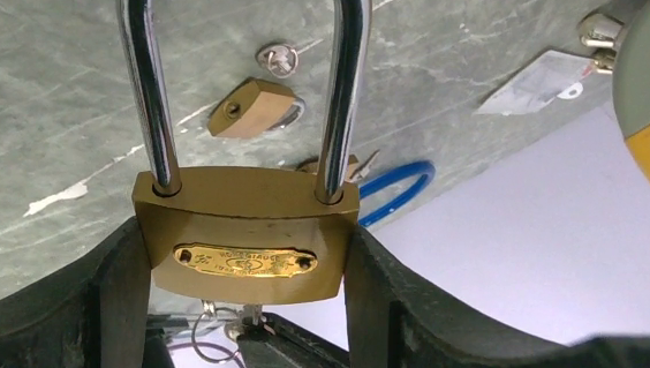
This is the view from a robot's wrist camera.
the brass padlock seen at x=246, y=239 camera depth	12.3 cm
the point at x=252, y=352 observed depth	17.6 cm
camera depth of the long steel shackle seen at x=144, y=66	9.4 cm
the point at x=524, y=70 range from camera	43.9 cm
measured depth of the point at x=264, y=53	22.2 cm
farther item, the point at x=406, y=231 vs the point at x=78, y=324	the point at x=406, y=231
more distant of the point at x=482, y=250 / the point at x=387, y=75	the point at x=482, y=250
